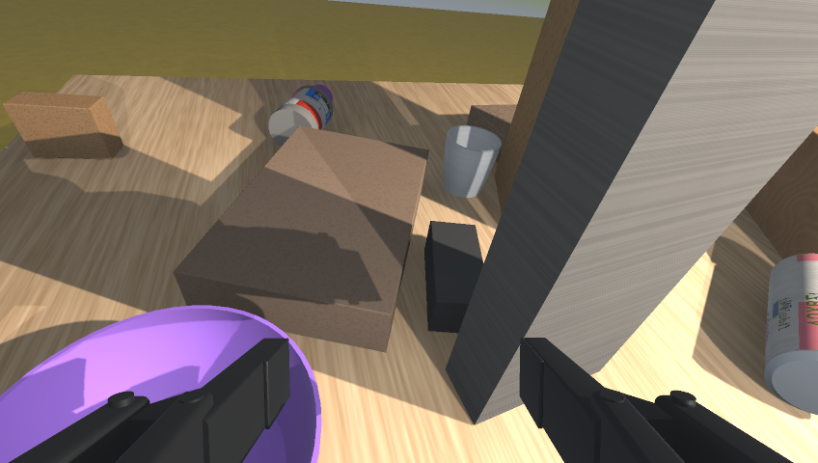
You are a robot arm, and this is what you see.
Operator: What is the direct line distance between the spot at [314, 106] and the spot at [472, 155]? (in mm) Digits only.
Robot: 185
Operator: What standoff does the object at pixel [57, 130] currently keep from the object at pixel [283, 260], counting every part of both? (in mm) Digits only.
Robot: 167
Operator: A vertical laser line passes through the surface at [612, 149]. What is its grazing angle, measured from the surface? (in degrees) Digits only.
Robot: 0
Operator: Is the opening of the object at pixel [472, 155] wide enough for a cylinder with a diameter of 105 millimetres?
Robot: no
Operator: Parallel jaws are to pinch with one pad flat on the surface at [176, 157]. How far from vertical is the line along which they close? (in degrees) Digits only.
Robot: 0
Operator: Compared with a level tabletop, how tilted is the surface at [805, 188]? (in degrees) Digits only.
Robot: 90
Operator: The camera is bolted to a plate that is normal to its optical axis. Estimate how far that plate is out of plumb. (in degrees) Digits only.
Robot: 41
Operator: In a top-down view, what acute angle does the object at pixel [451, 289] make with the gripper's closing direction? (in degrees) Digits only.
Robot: 90
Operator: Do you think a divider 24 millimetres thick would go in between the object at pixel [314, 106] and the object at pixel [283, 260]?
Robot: no
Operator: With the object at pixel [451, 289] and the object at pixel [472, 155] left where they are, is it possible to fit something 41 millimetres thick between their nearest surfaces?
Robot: yes
